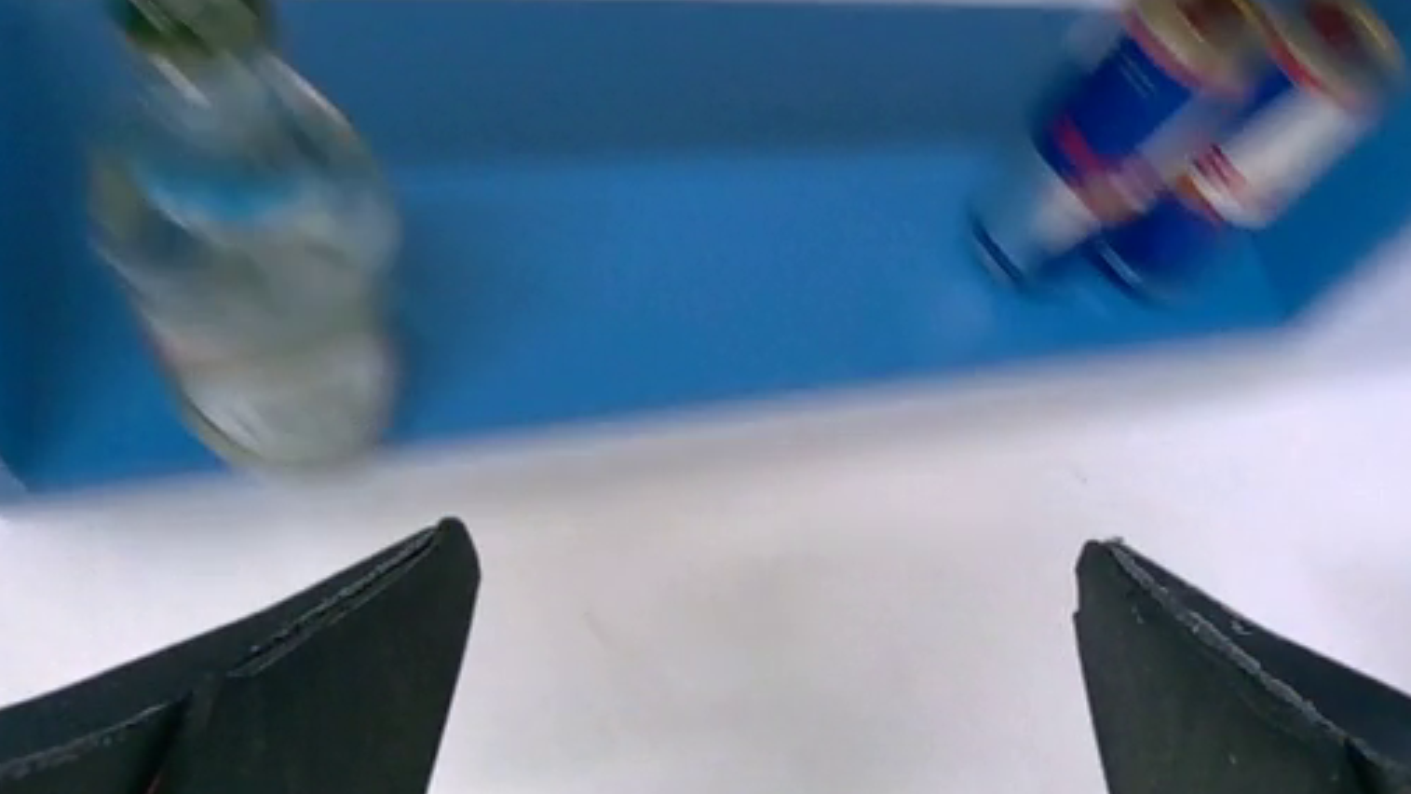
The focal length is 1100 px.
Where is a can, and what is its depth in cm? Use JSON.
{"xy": [1174, 71], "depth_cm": 34.8}
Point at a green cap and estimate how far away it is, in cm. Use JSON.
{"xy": [188, 1], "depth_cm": 20.3}
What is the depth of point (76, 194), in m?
0.36
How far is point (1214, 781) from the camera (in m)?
0.10
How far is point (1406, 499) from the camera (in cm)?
48.7
